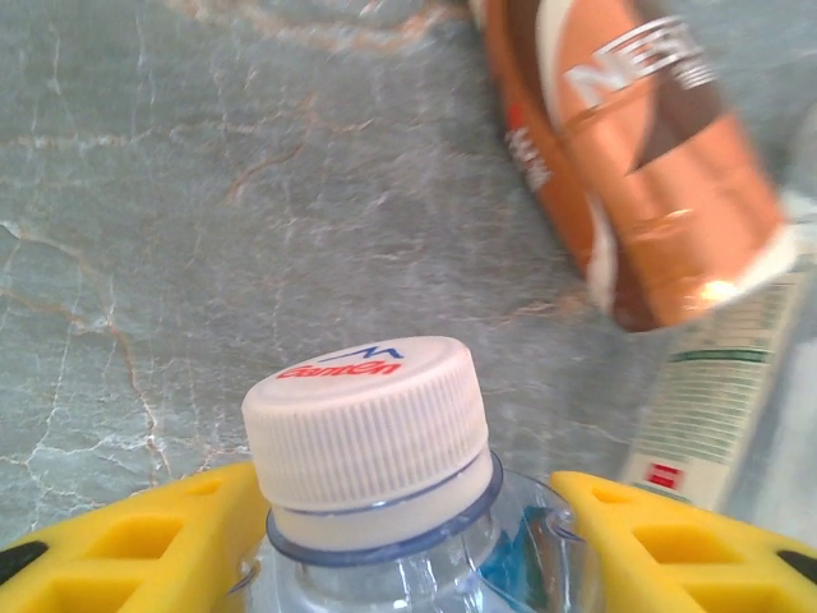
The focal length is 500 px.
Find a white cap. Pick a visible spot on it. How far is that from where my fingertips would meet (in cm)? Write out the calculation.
Where the fingertips would meet: pixel (408, 493), depth ~ 9.4 cm
White cap: pixel (361, 427), depth ~ 5.9 cm
Ahead = object depth - fingertip depth = 5.9 - 9.4 = -3.5 cm
Right of the fingertips ~ -0.6 cm
Down from the fingertips ~ -2.1 cm
Total distance = sqrt(ahead**2 + right**2 + down**2) = sqrt((-3.5)**2 + (-0.6)**2 + (-2.1)**2) = 4.1 cm
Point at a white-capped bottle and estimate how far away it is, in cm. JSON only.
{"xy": [398, 514], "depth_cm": 6.0}
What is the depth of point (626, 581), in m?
0.06
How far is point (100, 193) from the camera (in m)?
0.14
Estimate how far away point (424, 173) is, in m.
0.17
